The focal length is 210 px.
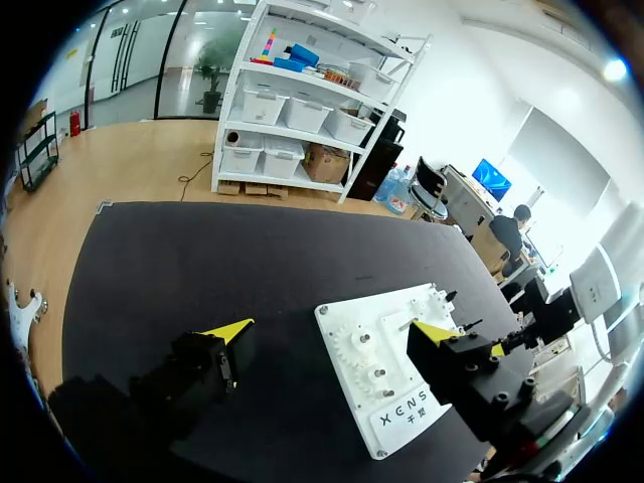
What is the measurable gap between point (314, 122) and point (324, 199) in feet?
2.263

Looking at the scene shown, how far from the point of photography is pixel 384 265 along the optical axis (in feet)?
1.434

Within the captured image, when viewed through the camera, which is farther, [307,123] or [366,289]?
[307,123]

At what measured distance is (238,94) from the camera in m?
1.102

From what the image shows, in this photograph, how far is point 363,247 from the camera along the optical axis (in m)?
0.446

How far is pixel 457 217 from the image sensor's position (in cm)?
270.7

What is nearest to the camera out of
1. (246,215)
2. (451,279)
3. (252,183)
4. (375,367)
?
(375,367)

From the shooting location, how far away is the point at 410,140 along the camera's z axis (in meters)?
2.124

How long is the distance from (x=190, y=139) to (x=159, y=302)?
6.944 feet

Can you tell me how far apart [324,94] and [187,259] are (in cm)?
170.2

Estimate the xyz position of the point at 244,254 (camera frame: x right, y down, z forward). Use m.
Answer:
(-0.135, 0.013, 0.309)

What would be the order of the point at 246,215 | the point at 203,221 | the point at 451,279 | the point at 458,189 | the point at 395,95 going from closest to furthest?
the point at 203,221, the point at 246,215, the point at 451,279, the point at 395,95, the point at 458,189

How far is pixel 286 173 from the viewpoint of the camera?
145.6 centimetres

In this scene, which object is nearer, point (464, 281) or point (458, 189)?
point (464, 281)

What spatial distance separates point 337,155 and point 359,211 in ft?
1.801

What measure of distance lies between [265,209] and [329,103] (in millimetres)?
1437

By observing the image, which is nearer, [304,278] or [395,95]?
[304,278]

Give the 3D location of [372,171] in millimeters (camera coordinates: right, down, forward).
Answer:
(358, -647, 1745)

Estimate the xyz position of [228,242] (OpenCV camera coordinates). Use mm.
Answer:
(-163, -6, 310)

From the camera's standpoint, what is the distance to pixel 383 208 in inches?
81.12

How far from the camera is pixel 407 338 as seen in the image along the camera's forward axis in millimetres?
310

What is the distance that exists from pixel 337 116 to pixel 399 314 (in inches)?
54.72

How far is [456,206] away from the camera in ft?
8.850
